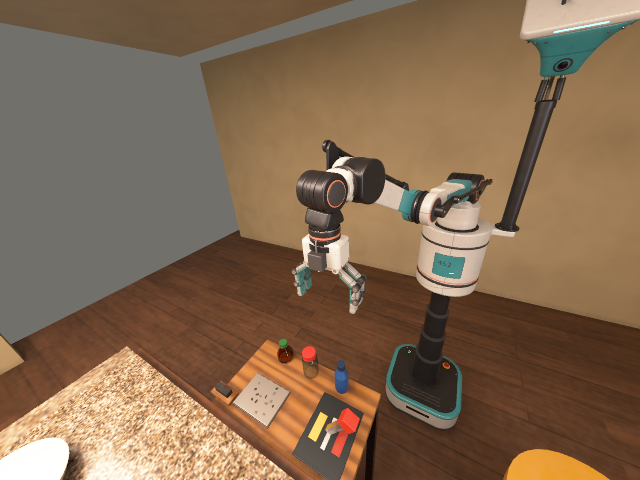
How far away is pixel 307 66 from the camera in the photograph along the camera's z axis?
259.0 centimetres

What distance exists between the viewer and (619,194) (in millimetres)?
1834

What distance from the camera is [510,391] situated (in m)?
1.714

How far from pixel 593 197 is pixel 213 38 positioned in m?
3.889

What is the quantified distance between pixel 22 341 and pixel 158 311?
4.201ft

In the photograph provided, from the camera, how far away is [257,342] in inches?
88.54

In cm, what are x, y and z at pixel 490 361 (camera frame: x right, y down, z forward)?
(140.3, 100.0, 192.9)

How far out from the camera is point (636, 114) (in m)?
1.637

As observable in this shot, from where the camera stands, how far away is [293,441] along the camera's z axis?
822mm

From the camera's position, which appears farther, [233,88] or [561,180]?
[233,88]

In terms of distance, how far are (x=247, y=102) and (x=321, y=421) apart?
355.7 cm

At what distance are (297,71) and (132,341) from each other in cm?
337.4

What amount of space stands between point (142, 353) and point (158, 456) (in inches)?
21.97

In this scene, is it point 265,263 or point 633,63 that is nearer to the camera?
point 633,63

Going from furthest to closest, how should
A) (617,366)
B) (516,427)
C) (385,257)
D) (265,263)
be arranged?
1. (265,263)
2. (385,257)
3. (617,366)
4. (516,427)

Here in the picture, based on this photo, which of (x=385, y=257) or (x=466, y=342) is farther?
(x=385, y=257)

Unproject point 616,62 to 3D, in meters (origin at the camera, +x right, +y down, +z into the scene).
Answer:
(2.010, -1.203, 1.589)

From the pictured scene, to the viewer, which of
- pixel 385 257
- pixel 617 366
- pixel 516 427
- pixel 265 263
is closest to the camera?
pixel 516 427

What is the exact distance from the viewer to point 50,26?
201.2 centimetres

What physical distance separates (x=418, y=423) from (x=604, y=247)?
7.105ft

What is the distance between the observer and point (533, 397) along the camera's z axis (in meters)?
1.669

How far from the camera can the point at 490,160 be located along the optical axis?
214.1 centimetres

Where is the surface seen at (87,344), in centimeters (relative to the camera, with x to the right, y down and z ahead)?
(-234.1, 105.2, 236.0)
